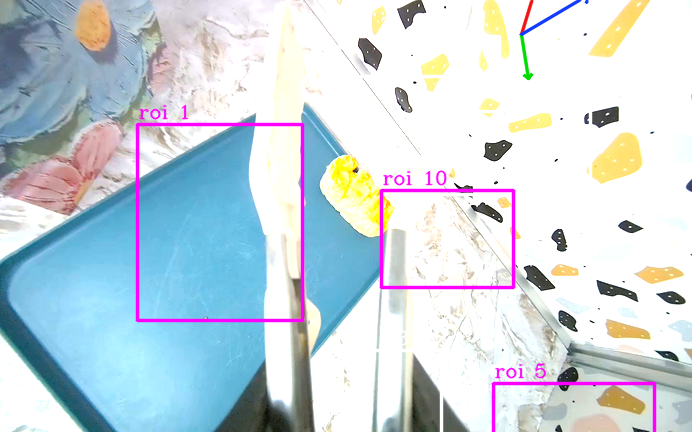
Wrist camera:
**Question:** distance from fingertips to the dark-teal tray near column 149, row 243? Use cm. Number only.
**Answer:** 27.1

